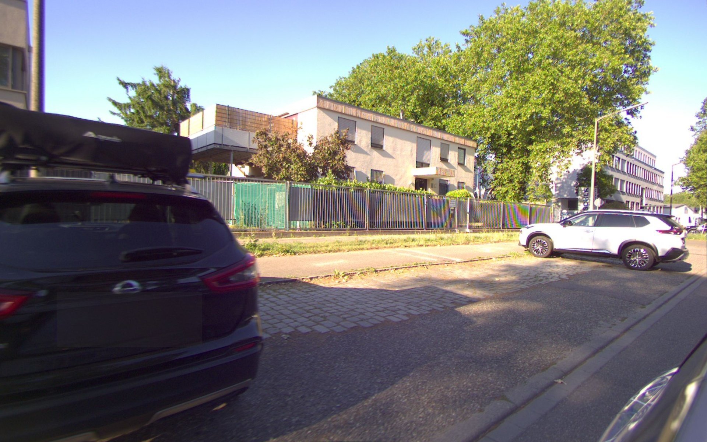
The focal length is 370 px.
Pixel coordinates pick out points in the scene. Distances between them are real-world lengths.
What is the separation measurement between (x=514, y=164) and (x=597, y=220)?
2108 centimetres

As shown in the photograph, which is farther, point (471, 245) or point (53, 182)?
point (471, 245)

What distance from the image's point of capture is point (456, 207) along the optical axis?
21162 millimetres

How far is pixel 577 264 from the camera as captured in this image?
35.1 feet

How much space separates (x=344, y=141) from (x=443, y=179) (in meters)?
12.9

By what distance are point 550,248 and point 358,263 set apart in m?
7.68

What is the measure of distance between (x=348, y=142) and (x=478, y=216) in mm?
9872

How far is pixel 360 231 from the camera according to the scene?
1629 centimetres

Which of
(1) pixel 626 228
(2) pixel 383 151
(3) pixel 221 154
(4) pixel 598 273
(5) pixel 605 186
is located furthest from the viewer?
(5) pixel 605 186

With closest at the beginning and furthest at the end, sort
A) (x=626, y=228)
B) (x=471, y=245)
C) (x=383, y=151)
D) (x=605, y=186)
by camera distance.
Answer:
(x=626, y=228) → (x=471, y=245) → (x=383, y=151) → (x=605, y=186)

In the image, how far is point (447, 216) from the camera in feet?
67.7

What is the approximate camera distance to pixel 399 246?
12189 mm

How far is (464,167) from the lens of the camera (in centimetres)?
3030

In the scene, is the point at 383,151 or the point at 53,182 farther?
the point at 383,151

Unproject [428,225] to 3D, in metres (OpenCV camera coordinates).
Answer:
(4.55, 0.48, 20.81)

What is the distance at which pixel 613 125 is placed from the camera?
25848 mm

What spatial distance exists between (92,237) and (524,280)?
25.9ft

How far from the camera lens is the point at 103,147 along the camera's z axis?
2361 millimetres

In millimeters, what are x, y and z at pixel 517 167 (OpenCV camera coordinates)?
(14188, -4020, 30816)

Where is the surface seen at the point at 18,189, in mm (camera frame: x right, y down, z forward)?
(-1732, -137, 1917)

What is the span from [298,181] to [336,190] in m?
2.05

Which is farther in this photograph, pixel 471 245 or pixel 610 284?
pixel 471 245

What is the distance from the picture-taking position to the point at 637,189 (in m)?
66.9
